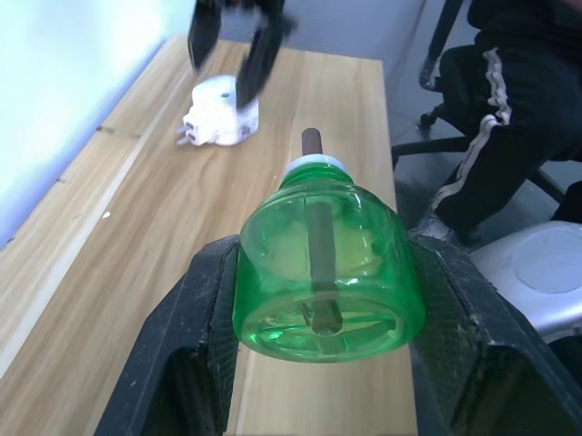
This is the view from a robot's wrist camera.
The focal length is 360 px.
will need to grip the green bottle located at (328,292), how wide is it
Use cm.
4.0 cm.
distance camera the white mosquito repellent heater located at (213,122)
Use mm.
325 mm.
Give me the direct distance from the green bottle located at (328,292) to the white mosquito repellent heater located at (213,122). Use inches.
11.2 in.
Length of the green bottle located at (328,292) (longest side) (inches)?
2.3 in.
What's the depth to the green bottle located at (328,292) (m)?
0.070 m.
